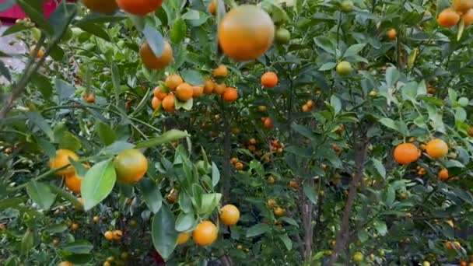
The overall length of the green leaf at 164,232 works out to 2.3 inches.
Side to side, the width of the green leaf at 164,232 is about 1.1 inches.
Seen from the camera, the green leaf at 164,232 lies at a depth of 33.1 inches.
Measured end to end, the cluster of orange fruit at 121,164 is approximately 3.9 inches.
The cluster of orange fruit at 121,164 has a depth from the camera of 30.3 inches.
